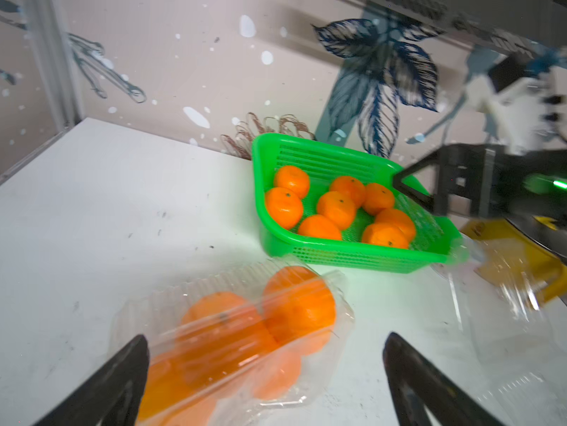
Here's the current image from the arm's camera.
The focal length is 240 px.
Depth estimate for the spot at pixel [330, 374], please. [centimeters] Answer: 31.2
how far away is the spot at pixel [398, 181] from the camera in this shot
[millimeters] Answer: 308
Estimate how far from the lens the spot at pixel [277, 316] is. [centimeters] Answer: 20.2
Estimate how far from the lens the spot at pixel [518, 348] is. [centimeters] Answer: 45.4
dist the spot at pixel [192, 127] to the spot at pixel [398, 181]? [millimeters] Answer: 460
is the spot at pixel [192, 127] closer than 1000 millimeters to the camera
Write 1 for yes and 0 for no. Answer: 1
